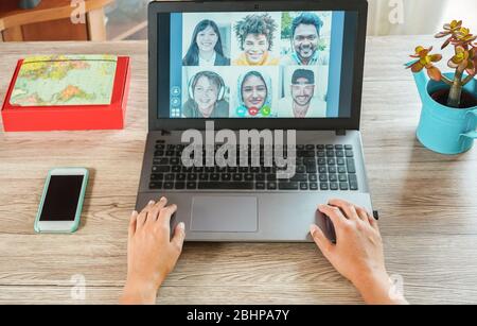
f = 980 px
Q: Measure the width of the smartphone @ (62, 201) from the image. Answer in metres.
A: About 0.071m across.
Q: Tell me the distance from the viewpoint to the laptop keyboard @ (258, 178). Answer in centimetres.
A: It's about 168.0cm away.
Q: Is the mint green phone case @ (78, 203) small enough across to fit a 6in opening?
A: yep
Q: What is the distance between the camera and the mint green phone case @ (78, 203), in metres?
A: The depth is 1.658m.
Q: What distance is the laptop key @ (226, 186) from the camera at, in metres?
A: About 1.671m.
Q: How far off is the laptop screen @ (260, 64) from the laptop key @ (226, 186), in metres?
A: About 0.227m apart.
